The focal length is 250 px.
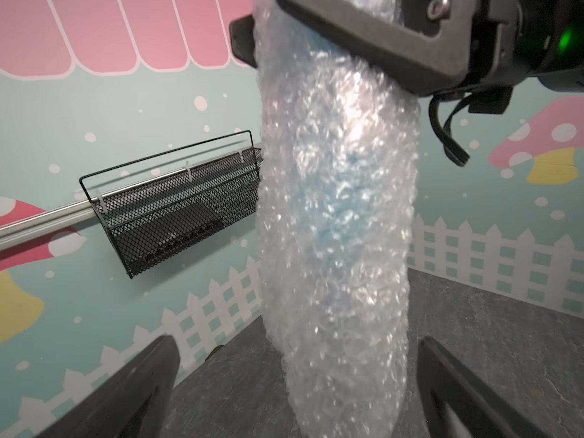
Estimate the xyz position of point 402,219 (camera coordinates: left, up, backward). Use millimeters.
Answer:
(-48, 0, -105)

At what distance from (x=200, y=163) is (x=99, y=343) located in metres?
0.402

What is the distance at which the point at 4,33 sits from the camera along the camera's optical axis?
1.206 feet

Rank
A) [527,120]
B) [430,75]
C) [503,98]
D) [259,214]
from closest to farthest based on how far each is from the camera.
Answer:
1. [430,75]
2. [259,214]
3. [503,98]
4. [527,120]

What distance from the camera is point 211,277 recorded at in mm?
650

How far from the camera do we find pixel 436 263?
2.446ft

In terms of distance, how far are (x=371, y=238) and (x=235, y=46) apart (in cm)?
11.2

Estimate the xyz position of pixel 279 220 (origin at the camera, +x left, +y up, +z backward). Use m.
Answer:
(0.005, 0.000, -0.109)

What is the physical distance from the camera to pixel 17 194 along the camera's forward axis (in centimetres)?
39.7

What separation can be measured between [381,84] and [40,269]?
23.26 inches

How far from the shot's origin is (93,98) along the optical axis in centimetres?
44.6

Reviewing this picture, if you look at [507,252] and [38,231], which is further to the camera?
[507,252]

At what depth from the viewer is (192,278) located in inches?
24.27

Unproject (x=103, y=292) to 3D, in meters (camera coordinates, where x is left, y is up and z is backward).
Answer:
(0.376, -0.136, -0.492)

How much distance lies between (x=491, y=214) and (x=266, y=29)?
70.1 centimetres

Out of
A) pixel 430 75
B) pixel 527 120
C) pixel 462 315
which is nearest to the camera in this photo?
pixel 430 75

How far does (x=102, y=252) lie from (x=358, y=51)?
57.4cm

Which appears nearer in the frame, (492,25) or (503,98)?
(492,25)

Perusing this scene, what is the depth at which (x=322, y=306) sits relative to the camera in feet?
0.341

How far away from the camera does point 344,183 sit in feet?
0.307

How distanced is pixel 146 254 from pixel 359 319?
0.376 meters

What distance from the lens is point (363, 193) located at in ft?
0.312
